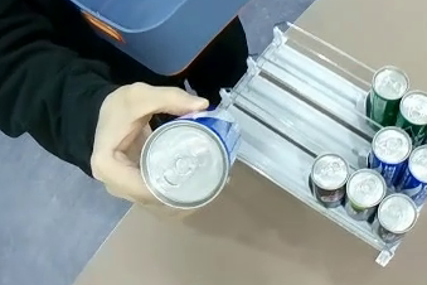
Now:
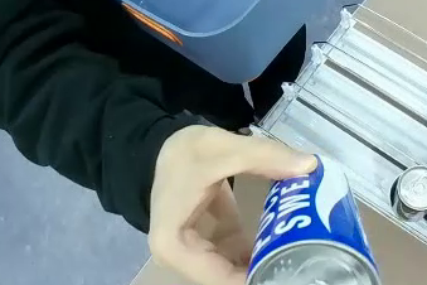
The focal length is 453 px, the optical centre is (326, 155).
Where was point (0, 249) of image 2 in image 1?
out of view
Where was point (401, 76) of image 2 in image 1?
[324, 84]
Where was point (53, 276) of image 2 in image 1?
out of view
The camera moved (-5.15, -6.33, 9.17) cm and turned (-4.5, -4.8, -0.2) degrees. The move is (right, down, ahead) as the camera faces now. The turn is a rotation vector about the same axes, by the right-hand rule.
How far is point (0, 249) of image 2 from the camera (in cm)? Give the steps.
Match in image 1: out of view, so can't triangulate
Depth by eye ≈ 158.6 cm
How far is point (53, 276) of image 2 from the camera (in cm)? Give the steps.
Match in image 1: out of view, so can't triangulate
Depth by eye ≈ 154.1 cm
